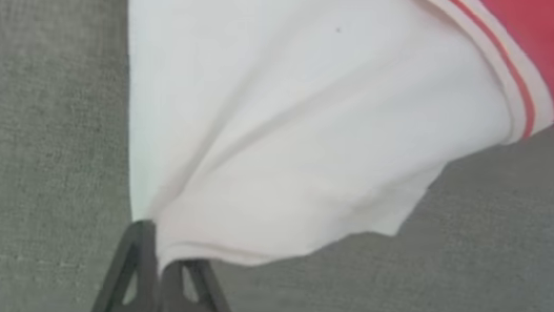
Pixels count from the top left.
**Question:** Guess how far the point at (79,264) is from the lens. Round it.
**Answer:** The point at (79,264) sits about 16 centimeters away.

**Question:** How far does the camera sit from the point at (73,298)? Round it.
**Answer:** It's roughly 16 centimeters from the lens.

**Question:** Need the farther of the point at (119,88) and the point at (546,55) from the camera.
**Answer:** The point at (546,55) is further away.

**Question:** How far from the camera would you say the point at (503,105) is? Round it.
**Answer:** Roughly 20 centimeters from the viewpoint.

**Question:** Could you tell me how far apart the point at (73,298) and the point at (79,264) really are? Round it.
**Answer:** About 1 centimeter apart.

**Question:** distance camera the point at (271,6)
Round it.
**Answer:** It's 16 centimeters away.

**Question:** From the camera, how far is the point at (524,100)? Round it.
**Answer:** 20 centimeters or so.

**Question:** Work out how far the point at (546,55) is from the point at (119,88). Round it.
**Answer:** I'd say 15 centimeters.

